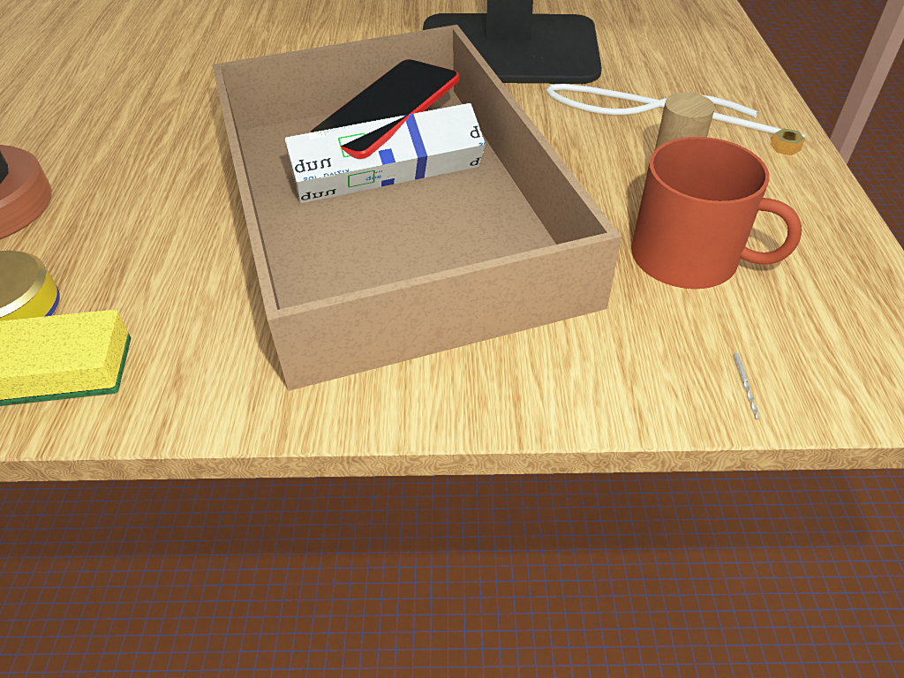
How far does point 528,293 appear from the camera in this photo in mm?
538

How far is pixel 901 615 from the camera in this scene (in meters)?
1.280

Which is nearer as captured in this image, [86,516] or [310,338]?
[310,338]

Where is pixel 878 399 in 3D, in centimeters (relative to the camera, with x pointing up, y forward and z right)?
(-4.3, 51.5, 30.7)

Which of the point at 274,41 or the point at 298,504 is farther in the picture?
the point at 298,504

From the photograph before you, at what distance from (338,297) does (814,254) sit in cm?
41.7

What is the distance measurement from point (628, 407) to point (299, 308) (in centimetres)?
24.1

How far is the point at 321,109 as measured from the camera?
0.784 metres

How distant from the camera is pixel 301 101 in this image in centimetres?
77.0

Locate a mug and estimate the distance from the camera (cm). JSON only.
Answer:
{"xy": [704, 228], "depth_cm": 55.0}

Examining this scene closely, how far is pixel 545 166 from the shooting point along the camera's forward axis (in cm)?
61.4

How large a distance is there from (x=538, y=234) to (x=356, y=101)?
23.2 cm

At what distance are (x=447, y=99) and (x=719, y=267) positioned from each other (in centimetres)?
38.2

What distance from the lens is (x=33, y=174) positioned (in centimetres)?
66.8

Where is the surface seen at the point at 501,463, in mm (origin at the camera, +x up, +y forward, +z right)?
(-87, 501, 35)

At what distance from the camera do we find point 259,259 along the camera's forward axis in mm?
517

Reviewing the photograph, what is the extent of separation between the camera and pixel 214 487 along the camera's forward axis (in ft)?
4.868

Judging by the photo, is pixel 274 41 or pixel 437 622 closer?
pixel 274 41
